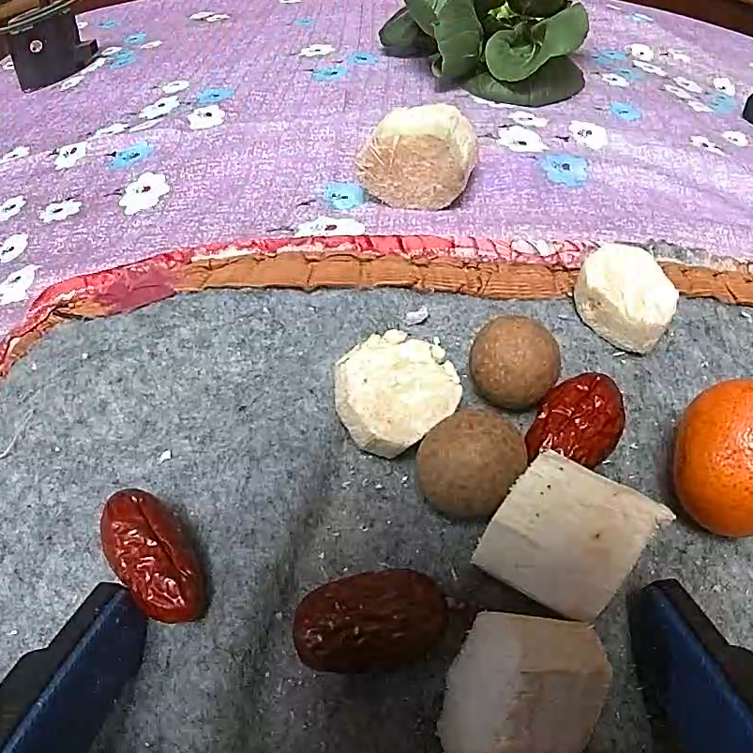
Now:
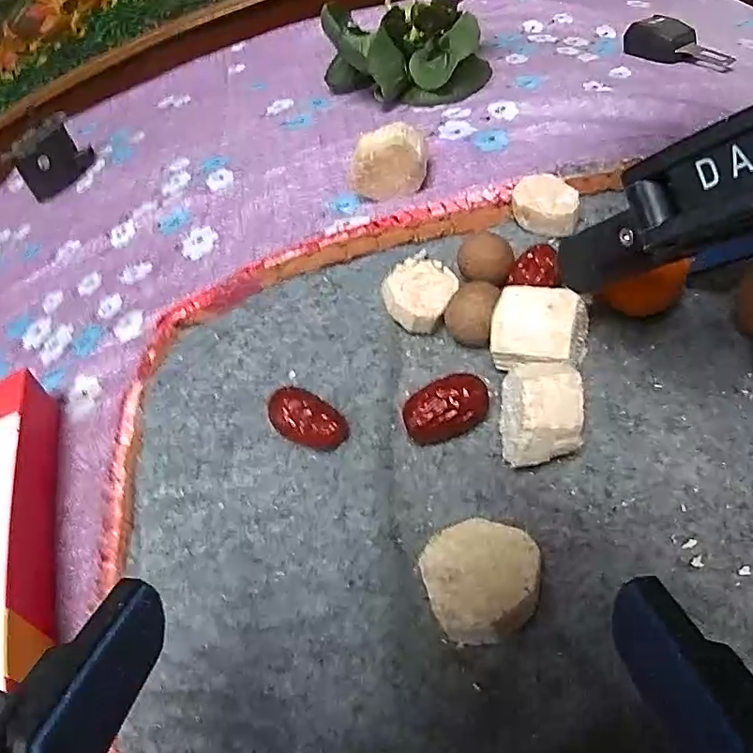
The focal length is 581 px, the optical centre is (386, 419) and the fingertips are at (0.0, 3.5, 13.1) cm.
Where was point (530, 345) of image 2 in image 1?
[543, 582]
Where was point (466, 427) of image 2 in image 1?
[391, 662]
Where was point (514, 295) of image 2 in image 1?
[542, 486]
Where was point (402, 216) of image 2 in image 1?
[411, 241]
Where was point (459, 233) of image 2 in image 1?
[486, 296]
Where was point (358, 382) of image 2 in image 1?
[248, 521]
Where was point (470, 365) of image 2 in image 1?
[435, 542]
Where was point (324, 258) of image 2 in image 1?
[277, 273]
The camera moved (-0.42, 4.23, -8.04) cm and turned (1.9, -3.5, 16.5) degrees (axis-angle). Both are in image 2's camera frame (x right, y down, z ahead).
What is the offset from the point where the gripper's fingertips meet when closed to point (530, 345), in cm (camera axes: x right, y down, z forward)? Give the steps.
Same point in image 1: (543, 582)
Lens distortion: small
With the camera's turn undone = (543, 582) rotated by (-1.9, 3.5, -16.5) degrees = (627, 548)
Parallax in y = 548 - 345 = 203 px
Pixels from centre = 548 - 419 = 129 px
Depth = (focal length * move down - pixels from centre * move ahead) / parallax = (581 * 4.23 - 129 * (-8.04)) / 203 = (2457.63 - (-1037.16)) / 203 = 3494.79 / 203 = 17.2 cm
Right of the camera ~ 4.4 cm
Down from the camera ~ -2.3 cm
Offset = (right, down, depth) - fingertips = (4.4, -2.3, 17.2) - (0.0, 3.5, 13.1) = (4.4, -5.8, 4.1) cm
Between the fingers? no
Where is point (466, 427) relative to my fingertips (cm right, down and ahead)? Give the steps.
Same point in image 1: (391, 662)
Lens distortion: noticeable, but triangulation still works here
With the camera's turn undone = (391, 662) rotated by (-1.9, 3.5, -16.5) degrees = (500, 669)
Parallax in y = 669 - 427 = 242 px
Pixels from centre = 669 - 419 = 250 px
Depth = (focal length * move down - pixels from centre * move ahead) / parallax = (581 * 4.23 - 250 * (-8.04)) / 242 = (2457.63 - (-2010)) / 242 = 4467.63 / 242 = 18.5 cm
Right of the camera = (x - centre x) * depth / focal length = (466 - 386) * 18.5 / 581 = 2.5 cm
Down from the camera = (y - centre y) * depth / focal length = (427 - 419) * 18.5 / 581 = 0.3 cm
Offset = (right, down, depth) - fingertips = (2.5, 0.3, 18.5) - (0.0, 3.5, 13.1) = (2.5, -3.2, 5.4) cm
Between the fingers? no
